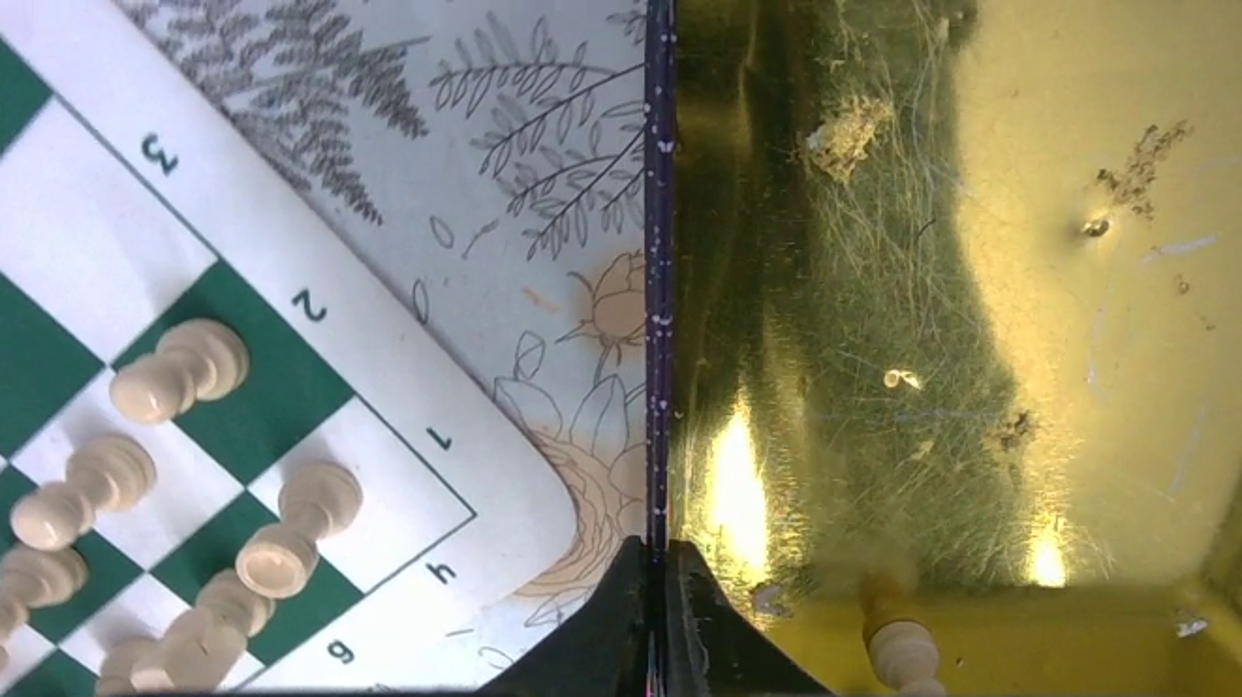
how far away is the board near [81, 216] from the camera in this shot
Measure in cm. It's roughly 15.6 cm from the lens.
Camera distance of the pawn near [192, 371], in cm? About 15.6 cm from the camera.
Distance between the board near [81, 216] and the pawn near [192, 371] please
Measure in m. It's about 0.037 m.
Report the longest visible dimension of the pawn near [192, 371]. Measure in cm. My estimate is 2.6 cm.
